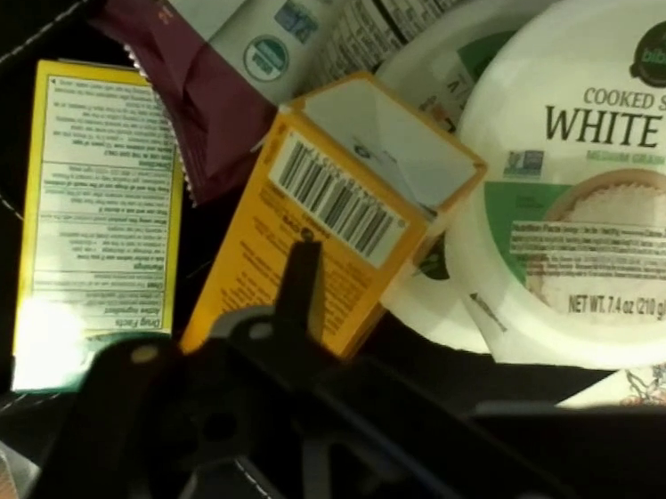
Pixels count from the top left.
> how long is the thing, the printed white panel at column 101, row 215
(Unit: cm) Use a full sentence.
In real life, the printed white panel at column 101, row 215 is about 8.0 cm long.
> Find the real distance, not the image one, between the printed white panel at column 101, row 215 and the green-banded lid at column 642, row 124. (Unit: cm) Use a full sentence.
The green-banded lid at column 642, row 124 lies at a distance from the printed white panel at column 101, row 215 of about 17.8 cm.
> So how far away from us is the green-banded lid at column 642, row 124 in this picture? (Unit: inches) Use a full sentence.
From the lens, the green-banded lid at column 642, row 124 is about 8.4 in away.
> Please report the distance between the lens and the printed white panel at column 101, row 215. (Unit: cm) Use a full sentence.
Seen from the camera, the printed white panel at column 101, row 215 lies at a depth of 21.0 cm.
